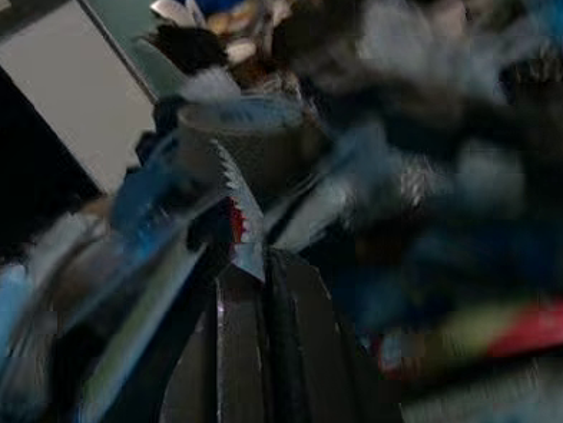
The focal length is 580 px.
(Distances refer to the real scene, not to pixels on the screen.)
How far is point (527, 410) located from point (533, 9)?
19.6 centimetres

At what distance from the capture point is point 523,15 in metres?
0.328

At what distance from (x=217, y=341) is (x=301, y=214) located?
0.746 ft

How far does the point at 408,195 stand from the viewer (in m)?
0.294

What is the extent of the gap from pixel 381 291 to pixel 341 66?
12.7 centimetres

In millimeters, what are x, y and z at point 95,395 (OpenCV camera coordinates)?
(-109, 107, 342)

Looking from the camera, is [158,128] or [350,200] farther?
[158,128]

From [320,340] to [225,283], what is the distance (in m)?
0.021

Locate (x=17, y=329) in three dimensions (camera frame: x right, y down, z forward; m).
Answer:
(-0.172, 0.077, 0.376)

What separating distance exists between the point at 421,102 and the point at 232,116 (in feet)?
0.530

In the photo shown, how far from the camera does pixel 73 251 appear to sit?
1.429 feet

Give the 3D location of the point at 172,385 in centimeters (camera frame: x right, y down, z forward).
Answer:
(-1.4, 2.2, 7.7)

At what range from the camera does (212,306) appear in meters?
0.090

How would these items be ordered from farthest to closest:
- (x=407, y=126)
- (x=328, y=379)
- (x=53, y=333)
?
(x=53, y=333) > (x=407, y=126) > (x=328, y=379)

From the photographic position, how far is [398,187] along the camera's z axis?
11.54 inches

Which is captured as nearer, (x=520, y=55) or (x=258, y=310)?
(x=258, y=310)

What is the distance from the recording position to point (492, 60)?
282 millimetres

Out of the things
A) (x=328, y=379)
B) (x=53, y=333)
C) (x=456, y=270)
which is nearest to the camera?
(x=328, y=379)

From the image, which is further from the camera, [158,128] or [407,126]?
[158,128]

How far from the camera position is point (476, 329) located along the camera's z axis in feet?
0.840

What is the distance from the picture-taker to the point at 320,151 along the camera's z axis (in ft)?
1.142

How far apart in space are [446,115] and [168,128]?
0.270 meters

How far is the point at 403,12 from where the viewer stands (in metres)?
0.408
